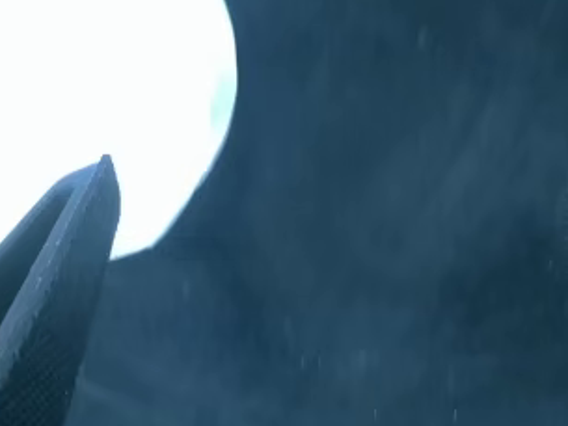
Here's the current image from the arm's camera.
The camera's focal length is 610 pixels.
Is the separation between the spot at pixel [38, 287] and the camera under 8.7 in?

yes

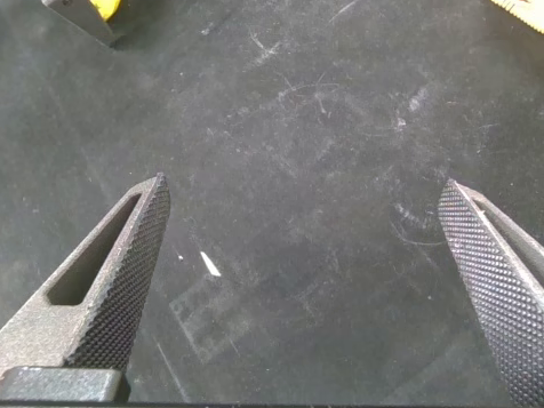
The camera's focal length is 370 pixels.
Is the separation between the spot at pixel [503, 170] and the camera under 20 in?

yes

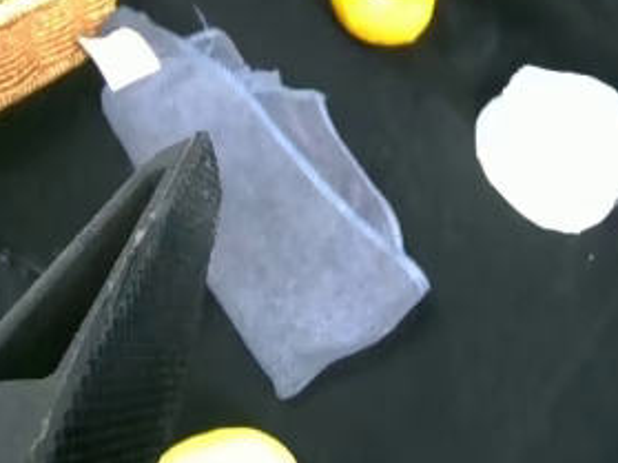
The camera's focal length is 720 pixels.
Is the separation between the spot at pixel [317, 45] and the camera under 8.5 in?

no

